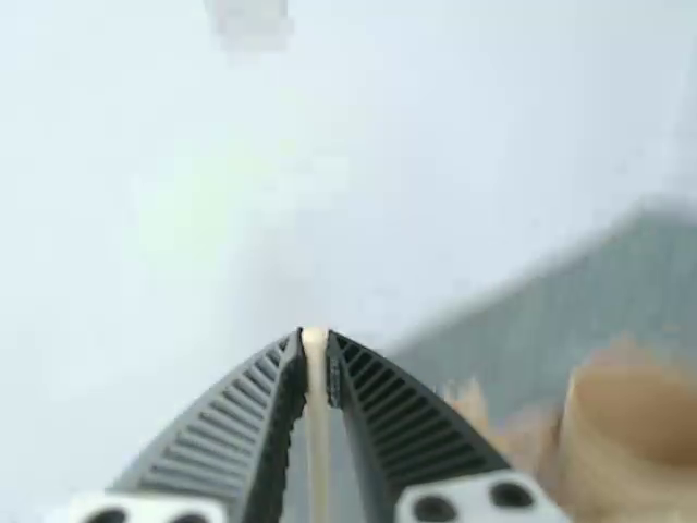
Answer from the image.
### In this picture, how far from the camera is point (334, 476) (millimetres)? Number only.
432

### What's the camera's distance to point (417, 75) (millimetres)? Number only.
430

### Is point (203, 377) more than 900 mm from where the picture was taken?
No.

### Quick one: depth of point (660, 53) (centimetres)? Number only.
56.0

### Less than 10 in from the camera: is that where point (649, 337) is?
No.

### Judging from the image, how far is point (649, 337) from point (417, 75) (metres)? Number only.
0.356

